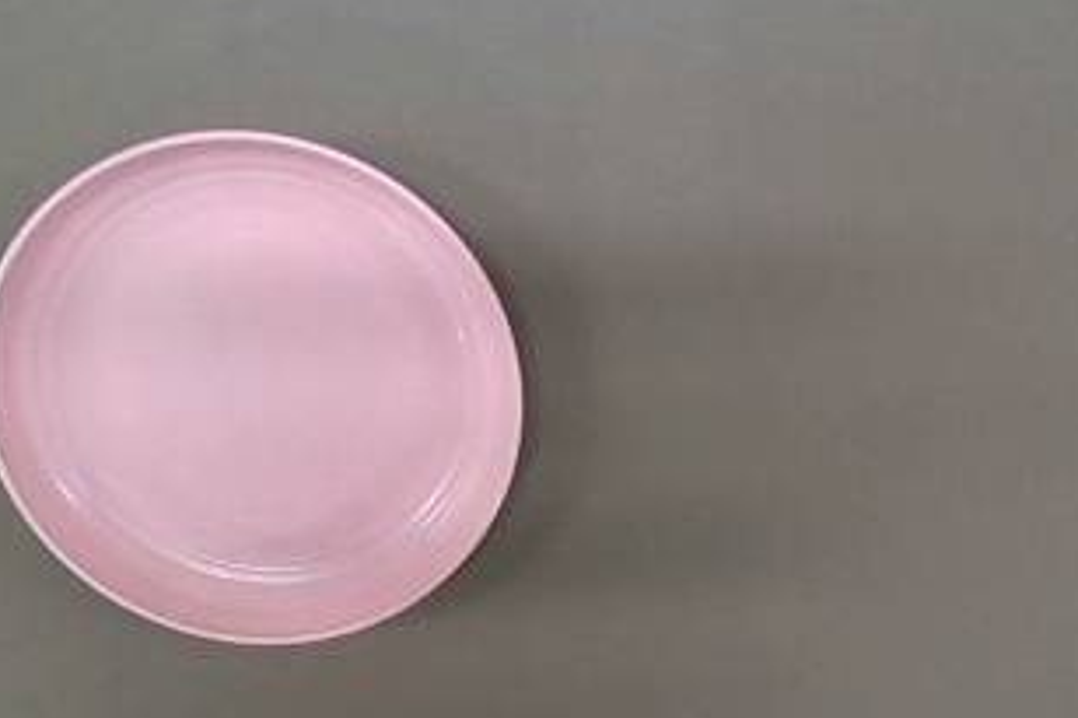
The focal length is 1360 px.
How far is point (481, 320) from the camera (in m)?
0.501
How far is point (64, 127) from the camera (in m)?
0.478
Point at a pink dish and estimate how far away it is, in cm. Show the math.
Pixel: (253, 376)
Endpoints: (248, 134), (248, 642)
Apparent size = 642 − 134 = 508 px
Physical size ≈ 19.6 cm
Distance from the camera = focal length × physical size / apparent size = 1360 × 19.6 / 508 = 52.5 cm
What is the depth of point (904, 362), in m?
0.530
